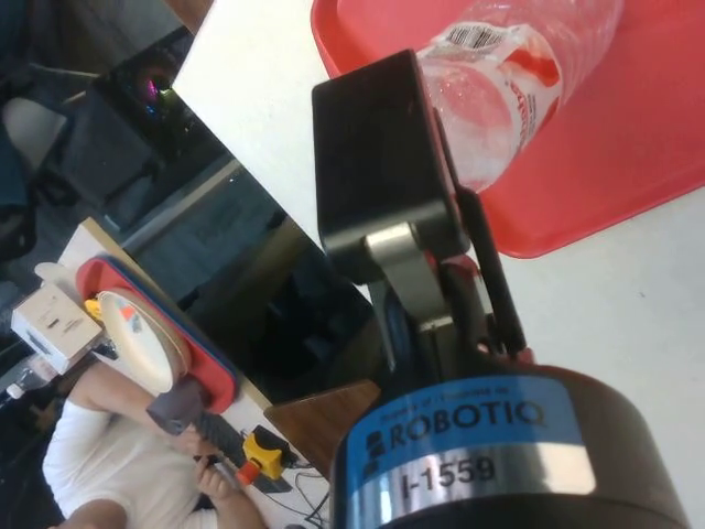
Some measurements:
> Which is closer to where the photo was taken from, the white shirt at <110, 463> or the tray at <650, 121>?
The tray
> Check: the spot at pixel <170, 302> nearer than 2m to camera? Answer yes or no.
Yes
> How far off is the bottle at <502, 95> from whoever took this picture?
0.29m
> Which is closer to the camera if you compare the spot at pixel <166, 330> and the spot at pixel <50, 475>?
The spot at pixel <166, 330>
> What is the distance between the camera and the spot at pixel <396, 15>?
0.48m
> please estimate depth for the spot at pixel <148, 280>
1.25m
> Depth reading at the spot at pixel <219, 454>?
1.60m
